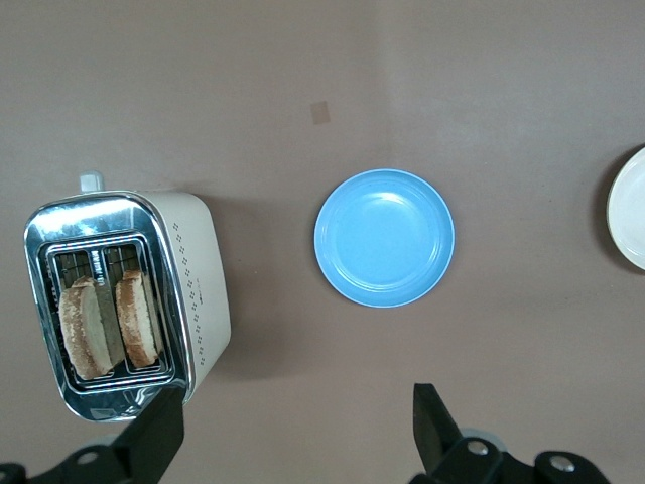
Q1. What depth does the camera see the blue plate at 385,237 at? No need to be exact. Tell me briefly.
A1. I'd say 0.57 m.

Q2. Less than 0.2 m between the lens and the cream toaster at 197,288? Answer yes or no.
A2. no

Q3. Looking at this photo, what's the depth of point 209,101? No need to be exact. Tell me briefly.
A3. I'd say 0.56 m.

Q4. Please determine how far apart the cream toaster at 197,288 and the blue plate at 385,237 are. No need to be exact. Tell me briefly.
A4. I get 0.27 m.

Q5. Please compare point 357,463 and point 285,29 and say which is nearer to the camera. Tell me briefly.
A5. Point 285,29, by the look of it.

